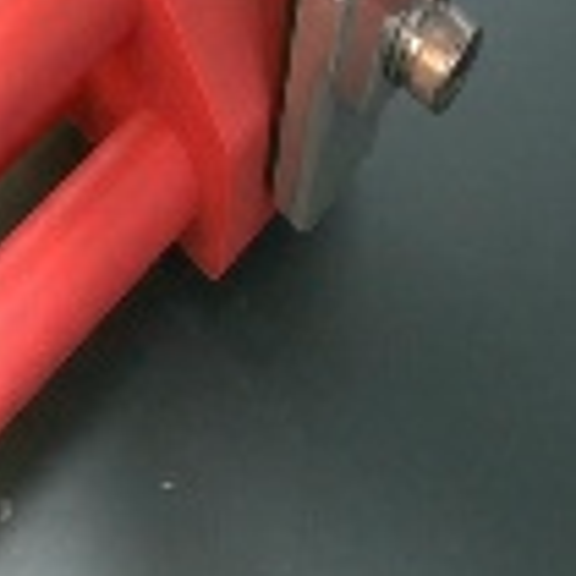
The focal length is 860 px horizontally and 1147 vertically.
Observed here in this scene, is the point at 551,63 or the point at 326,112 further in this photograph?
the point at 551,63

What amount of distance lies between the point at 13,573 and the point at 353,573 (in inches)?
2.08

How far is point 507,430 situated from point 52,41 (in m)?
0.09

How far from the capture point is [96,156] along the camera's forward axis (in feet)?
0.44

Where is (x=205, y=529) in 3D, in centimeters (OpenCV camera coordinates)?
(-1.3, 2.9, 13.8)

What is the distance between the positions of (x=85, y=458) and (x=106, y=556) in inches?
0.49

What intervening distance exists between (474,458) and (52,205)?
3.01 inches

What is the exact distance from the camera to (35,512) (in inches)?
5.24

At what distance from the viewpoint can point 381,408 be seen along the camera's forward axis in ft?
0.49

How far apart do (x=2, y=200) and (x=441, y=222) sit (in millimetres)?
82

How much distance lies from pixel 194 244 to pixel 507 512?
0.199 feet

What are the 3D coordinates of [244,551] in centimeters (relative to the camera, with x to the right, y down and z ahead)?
(-0.7, 3.1, 13.8)

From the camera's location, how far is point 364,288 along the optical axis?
0.16 meters

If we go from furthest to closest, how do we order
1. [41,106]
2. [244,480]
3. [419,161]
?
1. [419,161]
2. [244,480]
3. [41,106]

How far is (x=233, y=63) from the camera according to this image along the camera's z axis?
128mm

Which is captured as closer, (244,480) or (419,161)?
(244,480)

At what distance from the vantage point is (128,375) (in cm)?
14.4

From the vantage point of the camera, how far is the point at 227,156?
0.13 m

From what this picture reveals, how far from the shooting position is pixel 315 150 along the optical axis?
0.13 m

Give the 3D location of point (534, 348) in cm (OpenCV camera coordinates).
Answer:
(4.3, 0.8, 16.1)

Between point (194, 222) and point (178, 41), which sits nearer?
point (178, 41)

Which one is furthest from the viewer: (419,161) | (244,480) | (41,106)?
(419,161)

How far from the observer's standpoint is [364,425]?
5.88 inches
